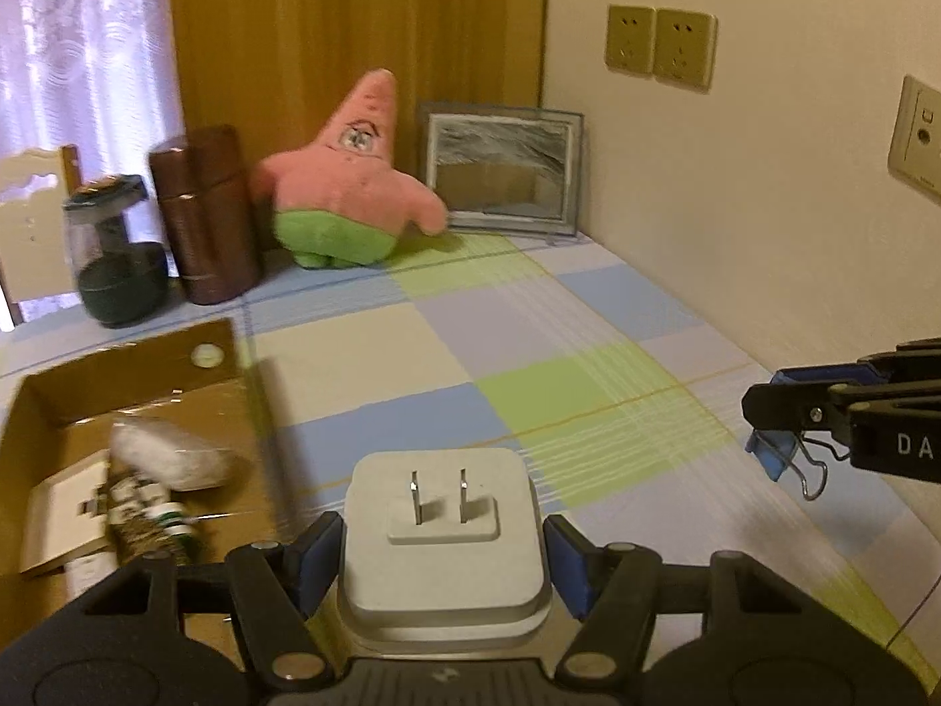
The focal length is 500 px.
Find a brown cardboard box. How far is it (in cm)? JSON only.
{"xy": [63, 410], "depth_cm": 35.4}
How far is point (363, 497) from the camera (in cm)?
14.3
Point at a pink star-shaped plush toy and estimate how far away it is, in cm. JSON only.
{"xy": [341, 202], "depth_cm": 49.3}
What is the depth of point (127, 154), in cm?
106.7
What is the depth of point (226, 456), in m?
0.32
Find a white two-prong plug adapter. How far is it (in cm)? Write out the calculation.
Pixel: (445, 569)
Edges: (344, 556), (540, 547)
Apparent span = √((540 - 344)² + (556 - 547)²) = 196 px
Real span ≈ 5.3 cm
Distance from the camera = focal length · real span / apparent span = 500 · 5.3 / 196 = 13.5 cm
